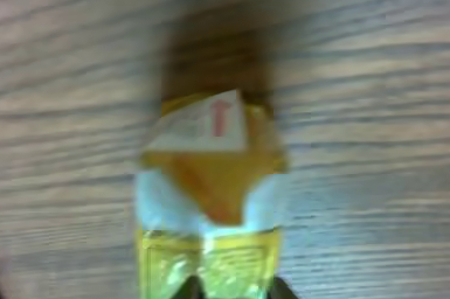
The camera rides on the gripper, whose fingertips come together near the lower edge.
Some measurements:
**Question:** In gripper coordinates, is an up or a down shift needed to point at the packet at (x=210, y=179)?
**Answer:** up

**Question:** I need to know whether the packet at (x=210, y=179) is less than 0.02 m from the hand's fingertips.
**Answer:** no

